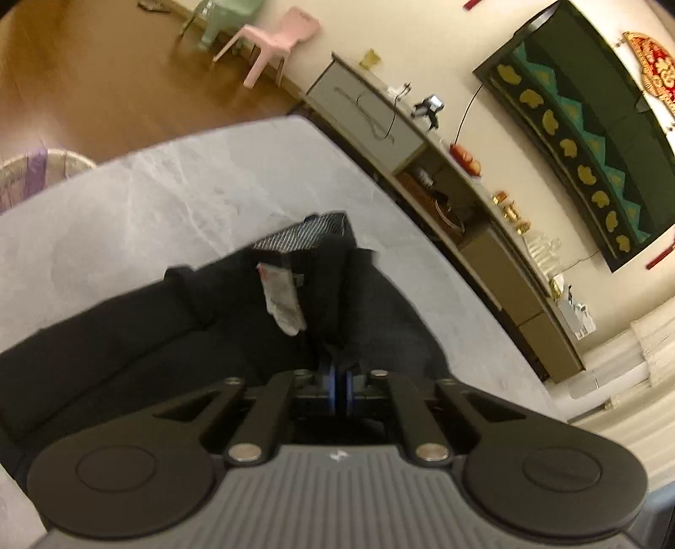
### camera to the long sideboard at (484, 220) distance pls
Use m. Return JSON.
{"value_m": 1.45}

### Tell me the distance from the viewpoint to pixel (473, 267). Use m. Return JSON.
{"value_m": 1.50}

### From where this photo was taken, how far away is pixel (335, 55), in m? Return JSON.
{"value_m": 1.21}

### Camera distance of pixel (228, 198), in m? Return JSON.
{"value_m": 0.27}

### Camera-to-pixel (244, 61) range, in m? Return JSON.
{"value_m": 1.62}

